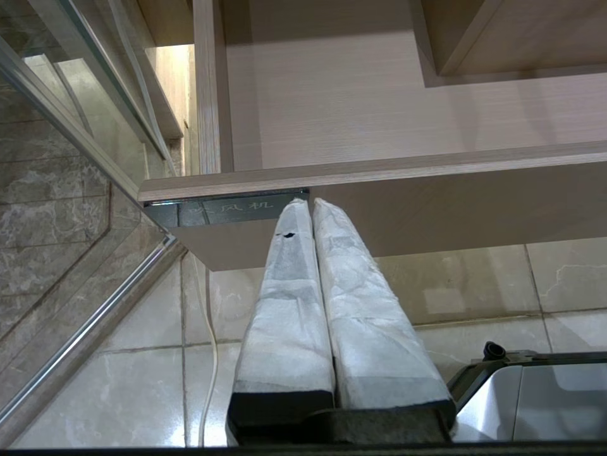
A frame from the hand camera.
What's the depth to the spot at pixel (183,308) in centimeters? 62.8
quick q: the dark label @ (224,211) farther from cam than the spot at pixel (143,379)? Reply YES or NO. NO
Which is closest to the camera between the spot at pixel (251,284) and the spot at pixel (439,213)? spot at pixel (439,213)
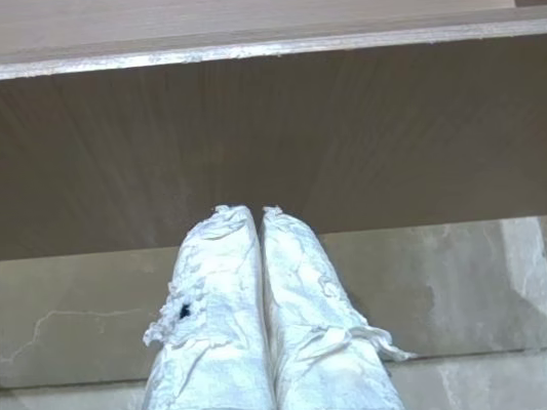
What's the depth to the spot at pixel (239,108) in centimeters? 28.7
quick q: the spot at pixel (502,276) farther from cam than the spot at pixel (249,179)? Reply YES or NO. YES
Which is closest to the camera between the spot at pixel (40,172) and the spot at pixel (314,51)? spot at pixel (314,51)
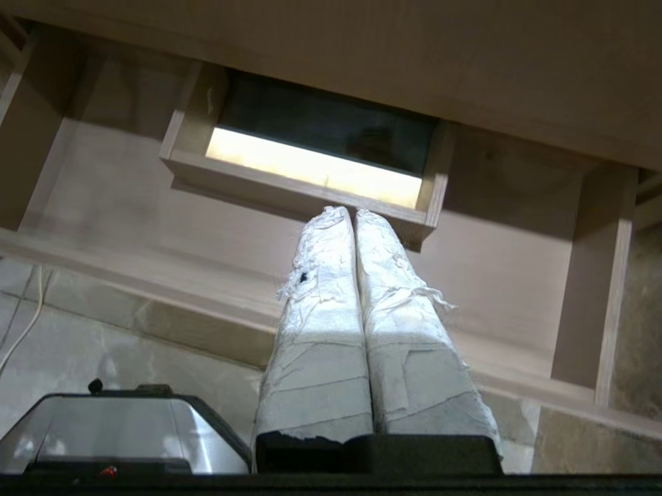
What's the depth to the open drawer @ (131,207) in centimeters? 74.4
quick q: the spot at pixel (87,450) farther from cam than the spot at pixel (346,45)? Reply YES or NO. YES
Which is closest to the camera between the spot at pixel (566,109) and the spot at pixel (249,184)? spot at pixel (566,109)
